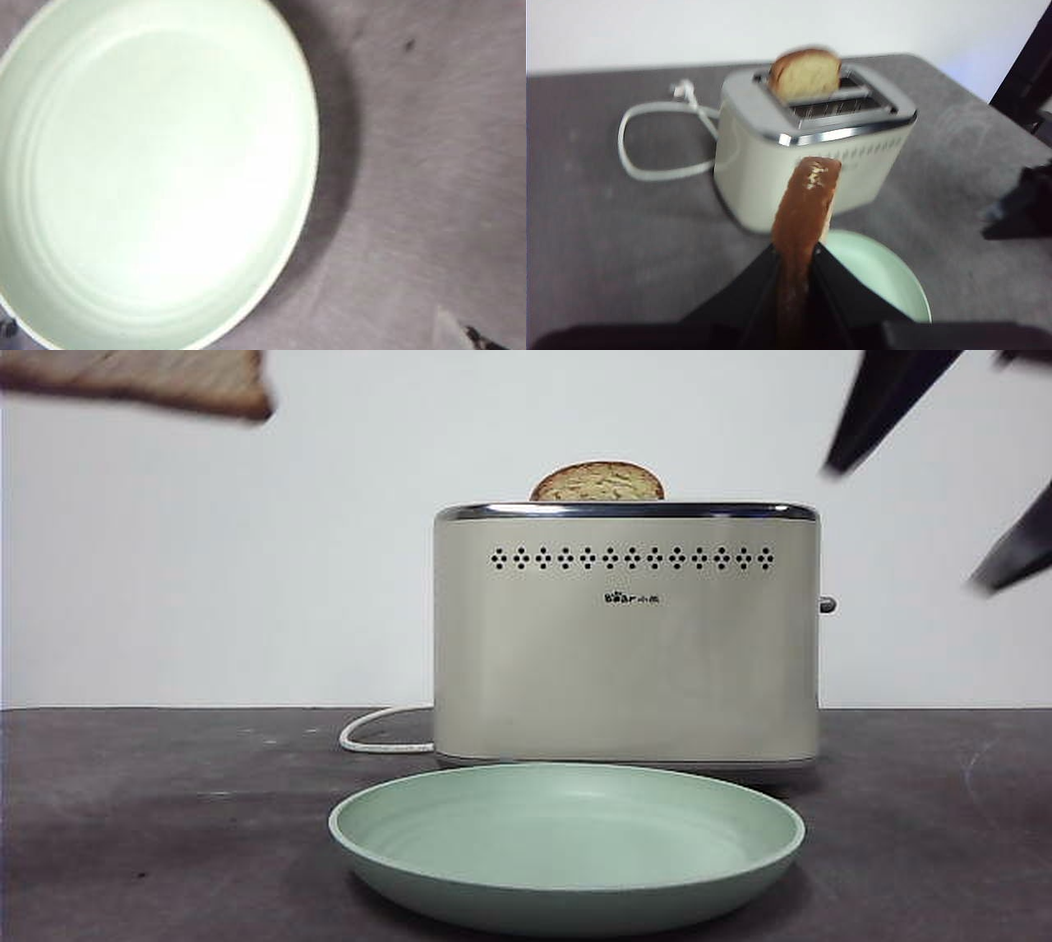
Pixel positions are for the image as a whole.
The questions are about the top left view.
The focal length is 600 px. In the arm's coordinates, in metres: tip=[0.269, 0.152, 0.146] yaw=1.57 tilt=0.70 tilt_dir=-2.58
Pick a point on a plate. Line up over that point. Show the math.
Plate: pixel (143, 161)
Where the gripper would land: (362, 340)
Error right in the image ≈ -0.107 m
Error up in the image ≈ 0.089 m
Image right, in the arm's axes = (cos(yaw), sin(yaw)) = (cos(1.57), sin(1.57)) = (0.001, 1.000)
Image up, in the arm's axes = (-sin(yaw), cos(yaw)) = (-1.000, 0.001)
Move = error right · image right + error up · image up = -0.107 · (0.001, 1.000) + 0.089 · (-1.000, 0.001) = (-0.089, -0.107) m
Target = tip + move = (0.269, 0.152) + (-0.089, -0.107) = (0.180, 0.045) m
Length of the move = √((-0.089)² + (-0.107)²) = 0.139 m
Lined up to begin with (within 0.02 m)? 0.139 ≥ 0.02, so no
